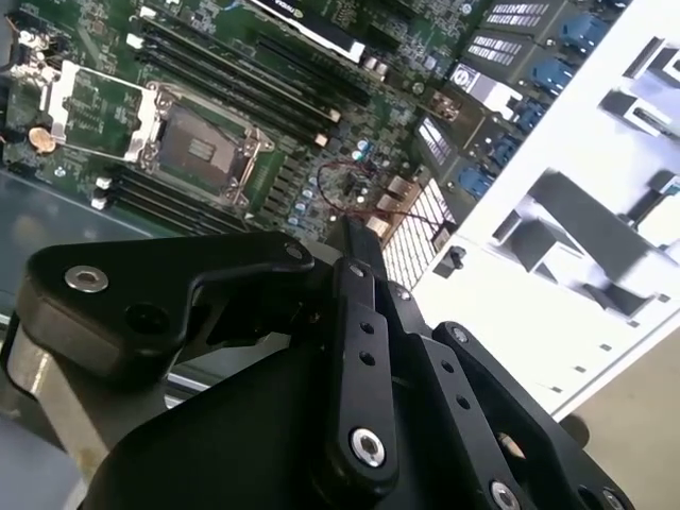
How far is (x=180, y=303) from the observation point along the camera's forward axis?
0.247 feet

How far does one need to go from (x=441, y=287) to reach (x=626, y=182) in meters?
0.258

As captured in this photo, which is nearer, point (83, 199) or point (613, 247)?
point (613, 247)

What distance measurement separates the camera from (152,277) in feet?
0.254

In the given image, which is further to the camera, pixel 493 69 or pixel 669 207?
pixel 669 207

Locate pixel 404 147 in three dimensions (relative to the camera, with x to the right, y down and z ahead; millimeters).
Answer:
(52, -85, 334)

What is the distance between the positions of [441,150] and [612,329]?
1.162 ft

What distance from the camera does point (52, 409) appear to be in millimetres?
67

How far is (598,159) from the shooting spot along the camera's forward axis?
357mm

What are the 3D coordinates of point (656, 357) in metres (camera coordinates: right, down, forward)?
(1.286, 0.419, 1.687)

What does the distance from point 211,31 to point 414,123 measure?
0.162 m

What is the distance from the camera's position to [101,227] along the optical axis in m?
0.348

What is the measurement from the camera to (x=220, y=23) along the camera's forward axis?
291mm

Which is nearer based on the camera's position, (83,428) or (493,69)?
(83,428)

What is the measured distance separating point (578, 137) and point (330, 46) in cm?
23.4

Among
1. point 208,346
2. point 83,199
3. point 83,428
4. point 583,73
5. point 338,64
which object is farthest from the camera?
point 83,199

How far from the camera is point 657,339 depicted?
0.472 metres

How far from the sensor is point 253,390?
7.1 centimetres

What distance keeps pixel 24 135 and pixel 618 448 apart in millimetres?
2578

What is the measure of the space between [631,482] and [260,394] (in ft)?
9.419

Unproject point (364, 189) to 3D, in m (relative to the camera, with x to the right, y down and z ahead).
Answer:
(0.021, -0.053, 0.342)

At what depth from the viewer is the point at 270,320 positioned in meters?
0.107

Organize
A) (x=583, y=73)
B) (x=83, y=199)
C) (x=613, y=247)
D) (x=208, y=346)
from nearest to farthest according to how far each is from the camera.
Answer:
1. (x=208, y=346)
2. (x=583, y=73)
3. (x=613, y=247)
4. (x=83, y=199)
